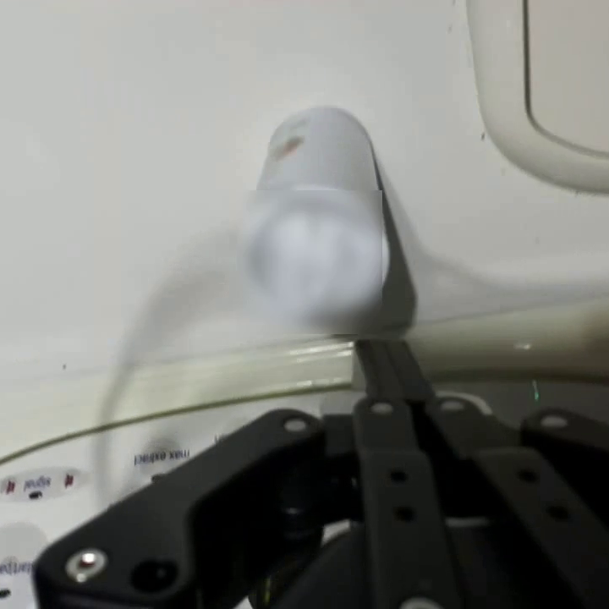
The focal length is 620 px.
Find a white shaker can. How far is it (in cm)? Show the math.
Pixel: (316, 250)
Edge pixels: (247, 218), (382, 218)
Apparent span = 382 - 247 = 135 px
Real span ≈ 3.5 cm
Distance = focal length × real span / apparent span = 620 × 3.5 / 135 = 16.1 cm
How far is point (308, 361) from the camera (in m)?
0.279
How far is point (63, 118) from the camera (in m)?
0.242
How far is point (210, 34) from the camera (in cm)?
22.3
